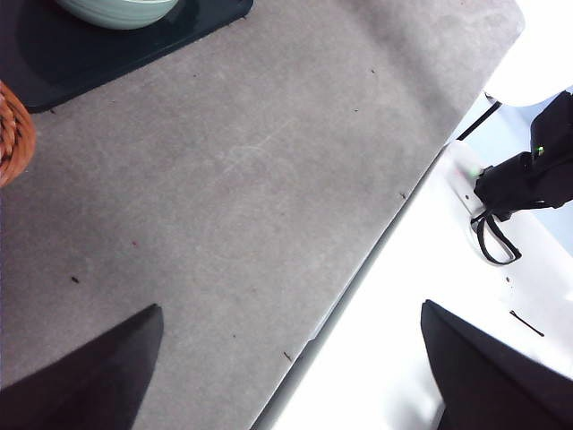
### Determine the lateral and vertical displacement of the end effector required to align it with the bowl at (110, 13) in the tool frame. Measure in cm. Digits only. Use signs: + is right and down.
[-13.0, -10.4]

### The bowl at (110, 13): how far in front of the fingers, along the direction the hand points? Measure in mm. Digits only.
215

